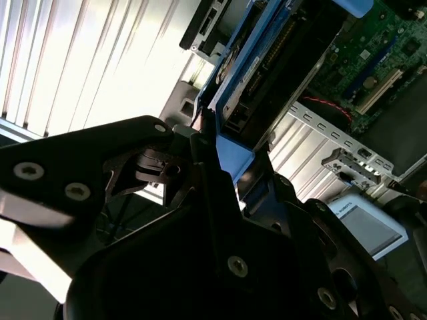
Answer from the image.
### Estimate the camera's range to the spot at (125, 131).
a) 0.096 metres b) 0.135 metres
a

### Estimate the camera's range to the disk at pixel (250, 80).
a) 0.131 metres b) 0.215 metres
a

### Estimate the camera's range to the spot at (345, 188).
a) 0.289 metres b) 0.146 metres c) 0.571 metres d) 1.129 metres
c

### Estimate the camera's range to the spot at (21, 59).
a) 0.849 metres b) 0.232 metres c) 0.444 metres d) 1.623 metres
c

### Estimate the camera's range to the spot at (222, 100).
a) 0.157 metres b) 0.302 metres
a

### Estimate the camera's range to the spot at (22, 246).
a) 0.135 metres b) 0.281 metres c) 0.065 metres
c

